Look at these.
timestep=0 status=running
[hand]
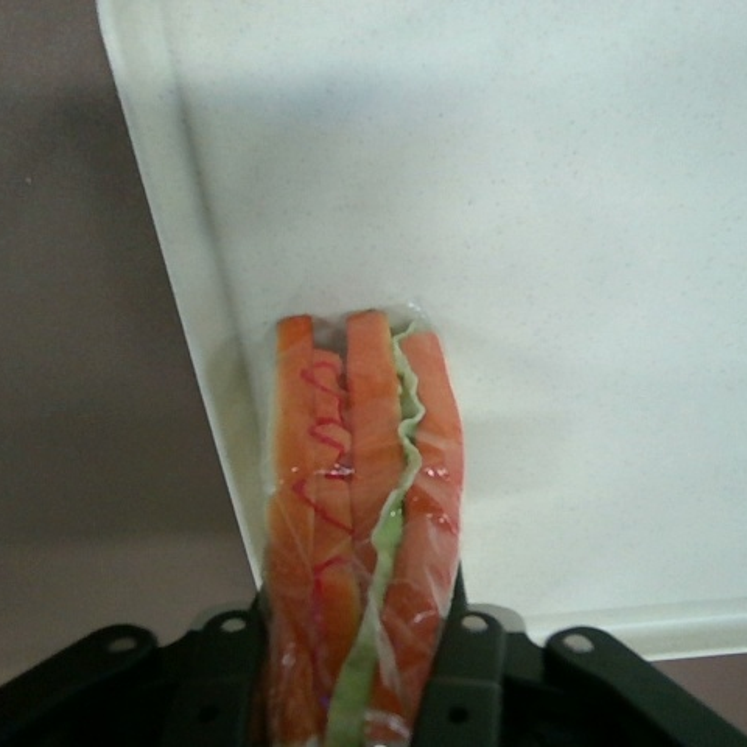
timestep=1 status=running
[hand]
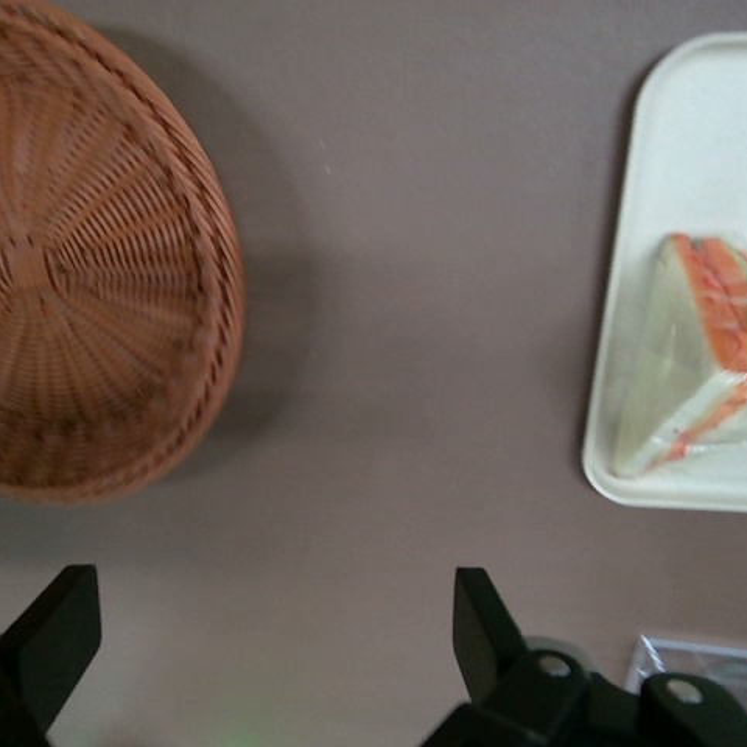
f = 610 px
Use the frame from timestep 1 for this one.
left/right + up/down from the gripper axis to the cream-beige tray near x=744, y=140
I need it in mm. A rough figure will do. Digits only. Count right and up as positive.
233, 151

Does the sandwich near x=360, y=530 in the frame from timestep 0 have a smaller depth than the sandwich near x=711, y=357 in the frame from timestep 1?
Yes

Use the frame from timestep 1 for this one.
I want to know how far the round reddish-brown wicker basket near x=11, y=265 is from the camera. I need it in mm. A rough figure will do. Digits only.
382

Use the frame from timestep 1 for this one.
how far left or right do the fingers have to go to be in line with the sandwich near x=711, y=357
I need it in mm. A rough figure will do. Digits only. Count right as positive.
181

